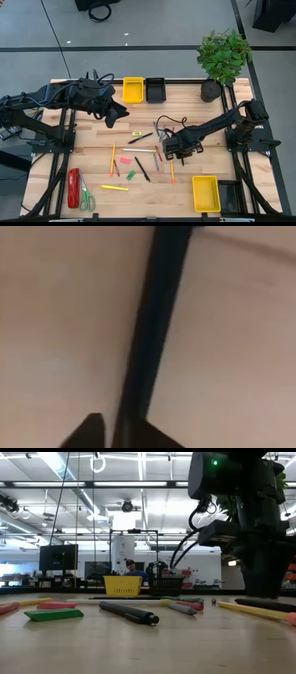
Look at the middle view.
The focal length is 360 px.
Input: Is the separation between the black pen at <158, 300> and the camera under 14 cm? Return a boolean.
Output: True
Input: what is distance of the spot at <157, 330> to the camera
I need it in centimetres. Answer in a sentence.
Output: The spot at <157, 330> appears at a camera distance of 11.1 cm.
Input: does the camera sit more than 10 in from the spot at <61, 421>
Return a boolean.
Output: False
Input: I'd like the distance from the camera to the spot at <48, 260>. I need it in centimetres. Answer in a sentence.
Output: Along the camera's viewing axis, the spot at <48, 260> is 10.2 cm out.
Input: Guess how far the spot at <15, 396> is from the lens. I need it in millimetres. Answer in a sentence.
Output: From the viewpoint of this photo, the spot at <15, 396> is 117 mm away.
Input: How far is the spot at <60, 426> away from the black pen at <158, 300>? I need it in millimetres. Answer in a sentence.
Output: The vector from the spot at <60, 426> to the black pen at <158, 300> has a length of 57 mm.
